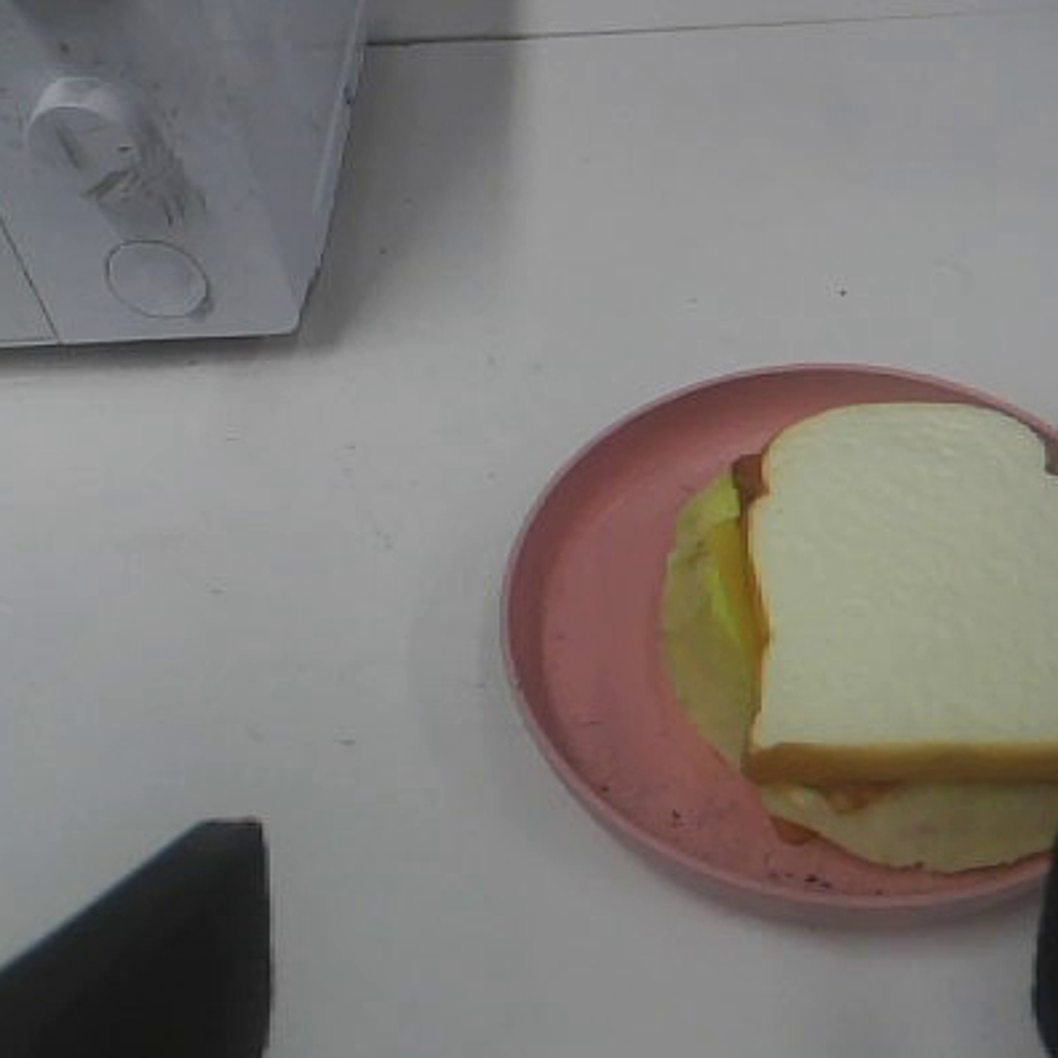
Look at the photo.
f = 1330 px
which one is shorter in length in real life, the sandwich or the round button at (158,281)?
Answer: round button
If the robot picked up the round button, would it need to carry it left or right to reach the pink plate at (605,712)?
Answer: right
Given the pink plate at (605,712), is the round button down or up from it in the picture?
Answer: up
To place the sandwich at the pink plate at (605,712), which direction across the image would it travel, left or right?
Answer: left
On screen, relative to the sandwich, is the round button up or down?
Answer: up
